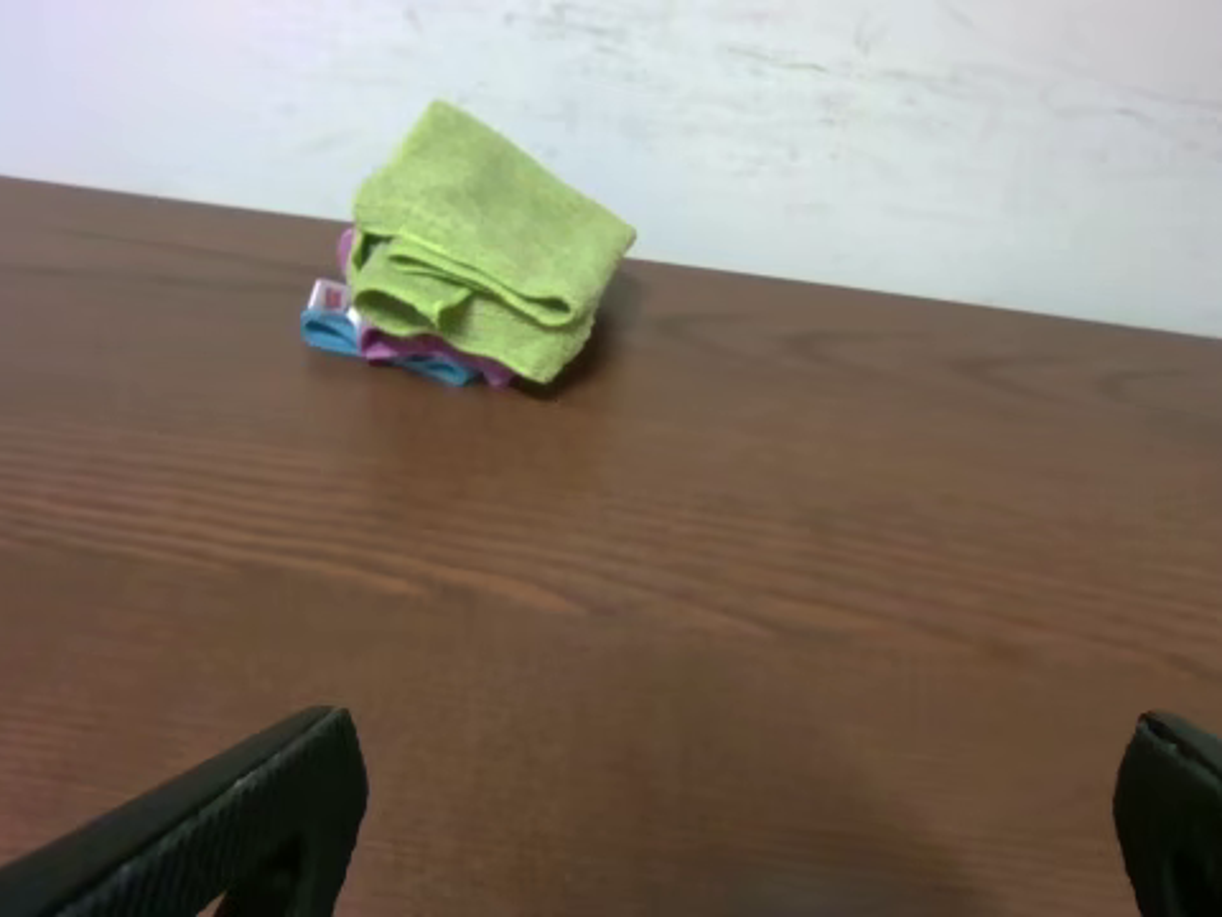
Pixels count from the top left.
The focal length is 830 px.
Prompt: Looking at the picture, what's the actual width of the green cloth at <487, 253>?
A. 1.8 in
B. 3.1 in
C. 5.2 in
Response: C

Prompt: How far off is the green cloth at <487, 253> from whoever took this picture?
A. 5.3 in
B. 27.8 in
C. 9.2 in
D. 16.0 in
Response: D

